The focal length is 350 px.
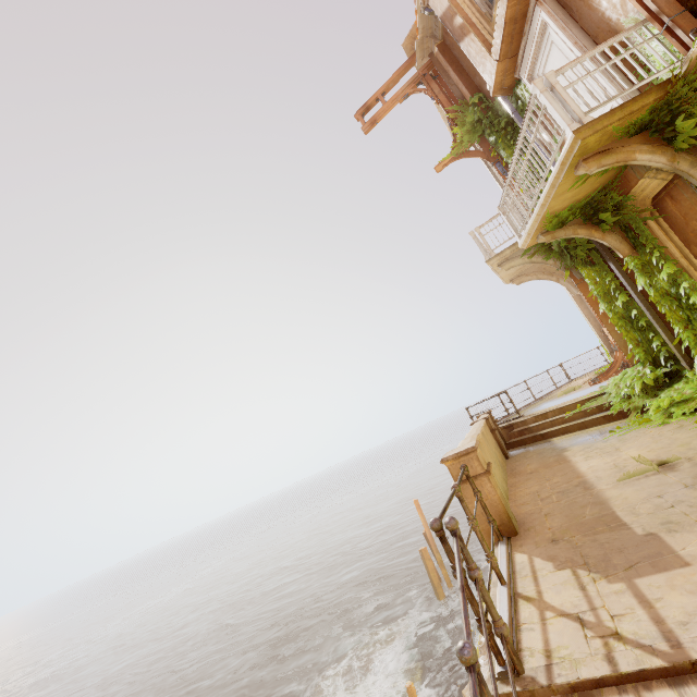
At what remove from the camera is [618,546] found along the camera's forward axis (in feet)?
10.8

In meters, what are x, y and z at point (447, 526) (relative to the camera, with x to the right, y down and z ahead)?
(0.72, 1.31, 2.56)

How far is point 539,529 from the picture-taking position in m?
4.35

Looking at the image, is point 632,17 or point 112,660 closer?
point 632,17

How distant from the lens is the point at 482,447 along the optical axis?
21.2ft

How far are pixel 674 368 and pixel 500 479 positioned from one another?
4995 millimetres

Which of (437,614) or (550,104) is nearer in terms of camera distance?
(550,104)

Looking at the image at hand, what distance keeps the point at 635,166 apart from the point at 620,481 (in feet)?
18.3

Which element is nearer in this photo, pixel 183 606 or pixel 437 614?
pixel 437 614

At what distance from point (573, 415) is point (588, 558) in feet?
23.0

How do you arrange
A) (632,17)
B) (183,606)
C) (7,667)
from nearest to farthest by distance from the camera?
(632,17)
(183,606)
(7,667)

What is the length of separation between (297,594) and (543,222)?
39.7 meters

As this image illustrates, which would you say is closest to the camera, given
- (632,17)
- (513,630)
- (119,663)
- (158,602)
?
(513,630)

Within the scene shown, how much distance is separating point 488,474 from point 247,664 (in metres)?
30.1

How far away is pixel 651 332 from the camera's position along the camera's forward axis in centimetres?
793

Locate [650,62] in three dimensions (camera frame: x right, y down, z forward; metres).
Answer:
(4.36, -4.12, 5.03)

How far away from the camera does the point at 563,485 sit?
5508 millimetres

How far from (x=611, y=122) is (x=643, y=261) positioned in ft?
11.2

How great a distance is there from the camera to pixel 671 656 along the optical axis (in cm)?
201

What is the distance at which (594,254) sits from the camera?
28.3ft

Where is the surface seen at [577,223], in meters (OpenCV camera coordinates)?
(4.93, -2.68, 7.49)

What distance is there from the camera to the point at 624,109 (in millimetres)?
4922

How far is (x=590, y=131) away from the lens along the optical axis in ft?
16.4
